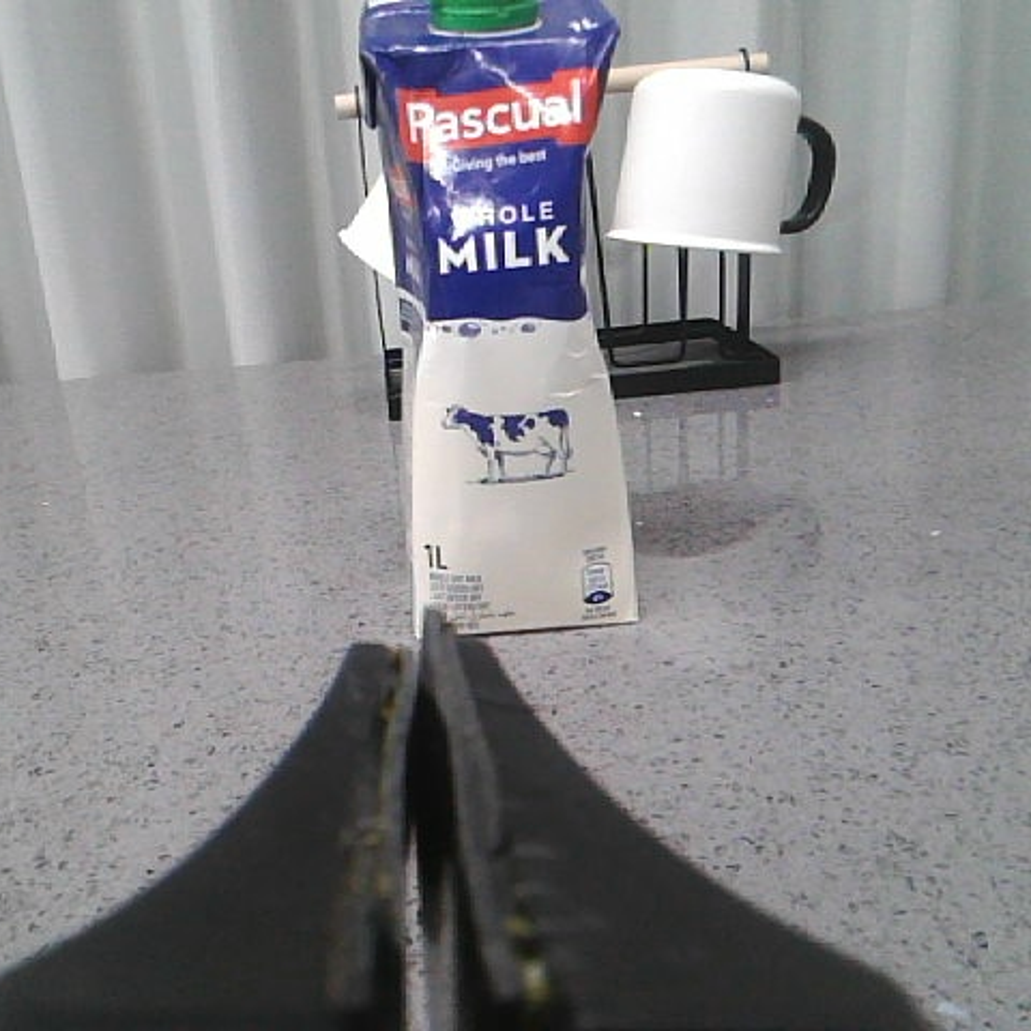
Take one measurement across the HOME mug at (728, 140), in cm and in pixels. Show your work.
Real span: about 8.5 cm
Endpoints: (718, 248), (735, 72)
Apparent span = sqrt((735 - 718)^2 + (248 - 72)^2) = 177 px
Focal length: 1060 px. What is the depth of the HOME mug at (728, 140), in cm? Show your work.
Distance = focal length * real span / apparent span = 1060 * 8.5 / 177 = 50.9 cm
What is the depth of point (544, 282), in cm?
30.0
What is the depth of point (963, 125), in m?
0.73
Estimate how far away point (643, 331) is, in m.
0.71
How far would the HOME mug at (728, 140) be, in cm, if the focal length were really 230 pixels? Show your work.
Distance = focal length * real span / apparent span = 230 * 8.5 / 177 = 11.0 cm
